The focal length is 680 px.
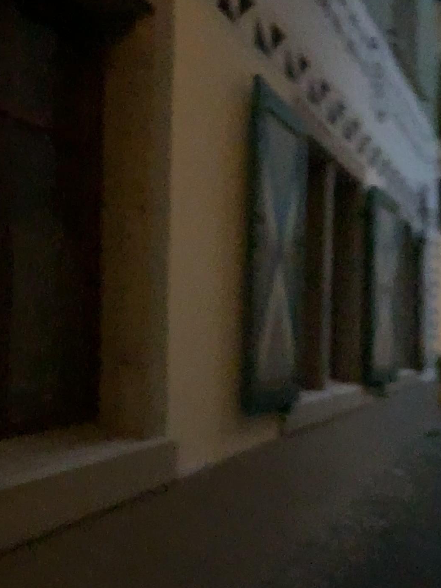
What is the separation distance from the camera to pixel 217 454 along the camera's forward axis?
289 centimetres

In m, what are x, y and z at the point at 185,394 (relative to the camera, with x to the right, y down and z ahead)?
(-0.14, 0.39, 2.63)

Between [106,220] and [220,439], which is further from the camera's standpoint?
[220,439]

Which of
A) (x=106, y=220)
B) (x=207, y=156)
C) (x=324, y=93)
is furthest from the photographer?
(x=324, y=93)

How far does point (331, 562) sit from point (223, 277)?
1770mm

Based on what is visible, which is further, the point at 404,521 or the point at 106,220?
the point at 404,521

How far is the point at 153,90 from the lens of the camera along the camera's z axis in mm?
2475

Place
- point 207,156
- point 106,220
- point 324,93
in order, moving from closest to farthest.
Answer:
point 106,220 → point 207,156 → point 324,93

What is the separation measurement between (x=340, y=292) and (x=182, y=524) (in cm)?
262

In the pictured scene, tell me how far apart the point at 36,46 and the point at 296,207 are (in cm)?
152

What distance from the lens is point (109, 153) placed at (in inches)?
97.0

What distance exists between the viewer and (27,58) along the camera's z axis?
2.74 metres

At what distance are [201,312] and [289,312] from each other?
3.04 feet

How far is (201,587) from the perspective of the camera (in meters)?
2.67

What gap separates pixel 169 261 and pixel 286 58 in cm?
166

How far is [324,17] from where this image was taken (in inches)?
175

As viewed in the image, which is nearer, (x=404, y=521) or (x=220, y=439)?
(x=220, y=439)

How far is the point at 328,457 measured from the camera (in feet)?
14.1

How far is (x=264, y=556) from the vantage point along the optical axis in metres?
3.29

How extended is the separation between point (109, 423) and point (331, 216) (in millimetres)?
2643

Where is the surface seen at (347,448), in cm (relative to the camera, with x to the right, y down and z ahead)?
(88, 107, 473)

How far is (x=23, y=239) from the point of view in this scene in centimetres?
220

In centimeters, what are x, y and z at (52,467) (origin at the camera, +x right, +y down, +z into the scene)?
(-47, 48, 187)
